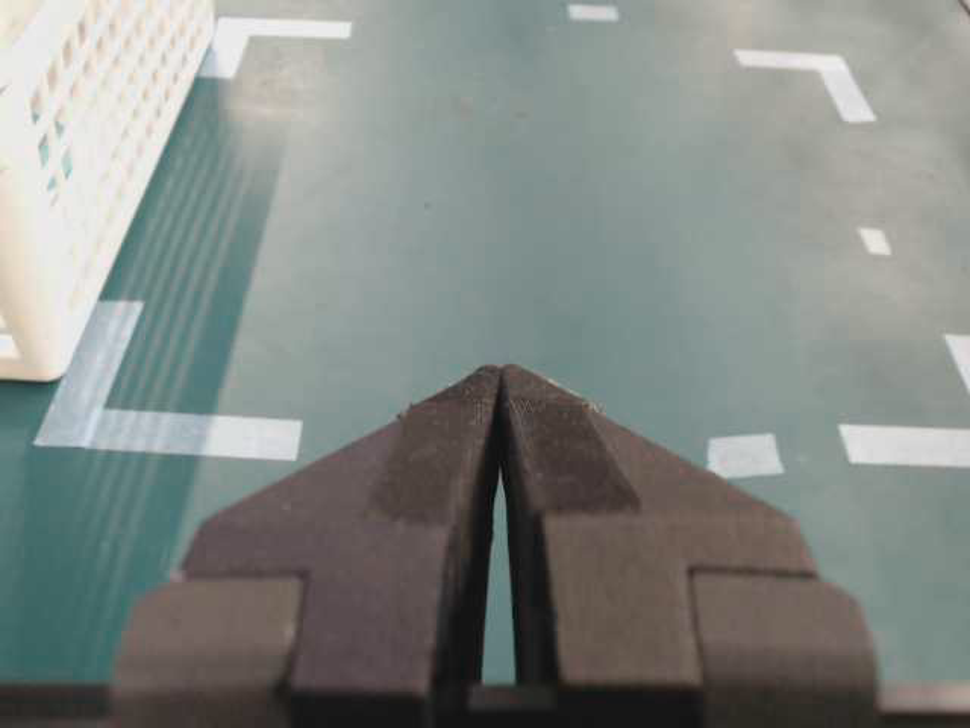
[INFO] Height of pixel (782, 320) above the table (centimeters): 0.0
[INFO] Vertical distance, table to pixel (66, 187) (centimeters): 6.3
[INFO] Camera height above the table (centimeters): 25.9
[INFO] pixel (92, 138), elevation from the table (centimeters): 6.2
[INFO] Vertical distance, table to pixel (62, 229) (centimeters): 5.3
